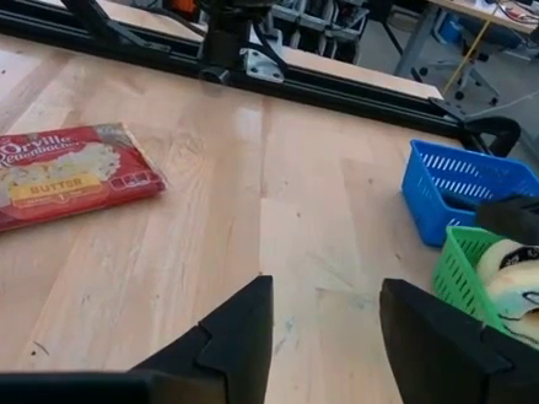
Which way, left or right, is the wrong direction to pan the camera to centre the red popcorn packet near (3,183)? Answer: right
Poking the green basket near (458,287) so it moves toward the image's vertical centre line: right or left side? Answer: right
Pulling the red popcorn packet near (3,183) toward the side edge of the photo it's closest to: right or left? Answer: left
